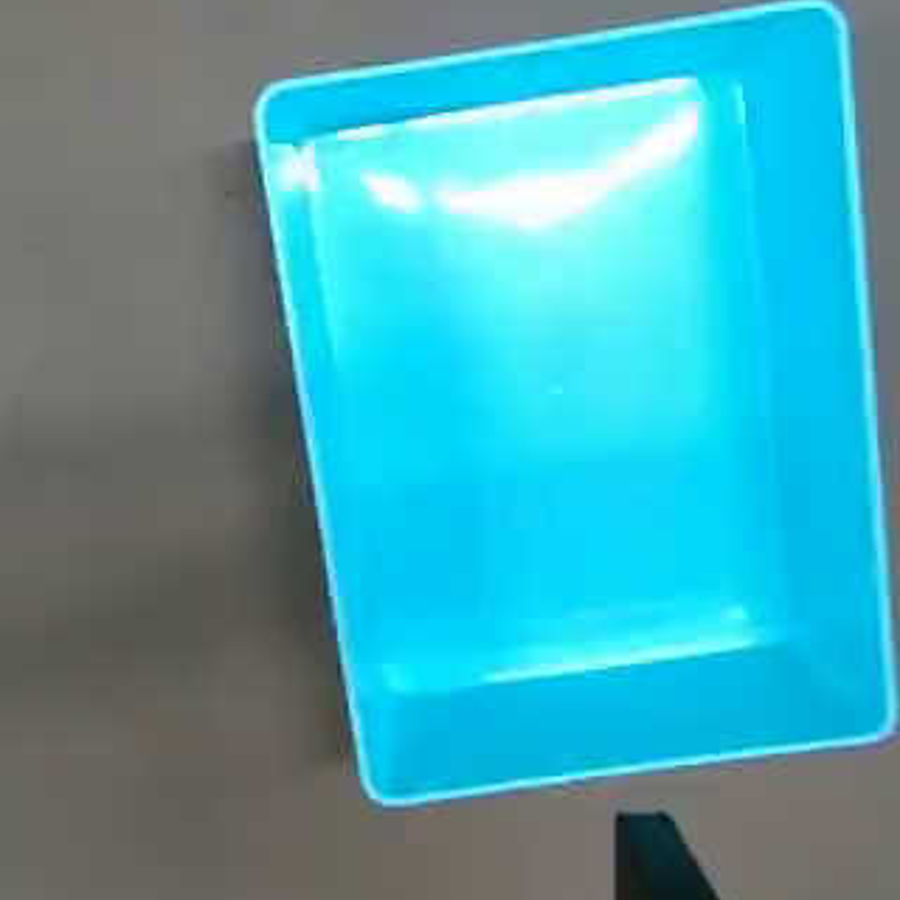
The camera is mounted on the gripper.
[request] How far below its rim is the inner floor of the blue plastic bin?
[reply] 9.6 cm
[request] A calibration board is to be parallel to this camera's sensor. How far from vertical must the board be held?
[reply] 80°
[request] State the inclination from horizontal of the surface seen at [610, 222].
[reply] 0°
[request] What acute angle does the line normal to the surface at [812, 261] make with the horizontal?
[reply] 3°
